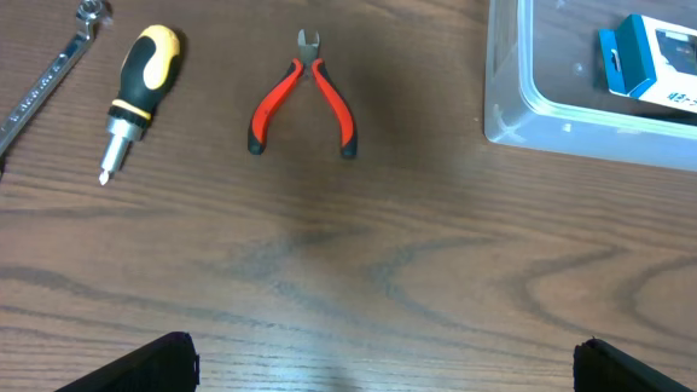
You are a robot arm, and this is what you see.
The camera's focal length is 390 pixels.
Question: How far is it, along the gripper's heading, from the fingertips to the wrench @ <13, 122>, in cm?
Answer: The wrench @ <13, 122>: 20.3 cm.

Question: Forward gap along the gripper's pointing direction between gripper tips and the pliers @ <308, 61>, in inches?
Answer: Still 10.5 in.

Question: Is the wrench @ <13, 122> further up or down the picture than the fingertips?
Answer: In the picture, the wrench @ <13, 122> appears further up.

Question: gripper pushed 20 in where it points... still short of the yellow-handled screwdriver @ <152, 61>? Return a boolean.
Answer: False

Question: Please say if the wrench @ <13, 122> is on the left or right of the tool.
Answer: Left, no doubt.

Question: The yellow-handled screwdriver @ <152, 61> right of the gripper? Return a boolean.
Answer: False

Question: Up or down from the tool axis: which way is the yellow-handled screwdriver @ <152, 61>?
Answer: It's up in the gripper's frame.

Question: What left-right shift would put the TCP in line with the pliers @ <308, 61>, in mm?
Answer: About 64 mm to the left.

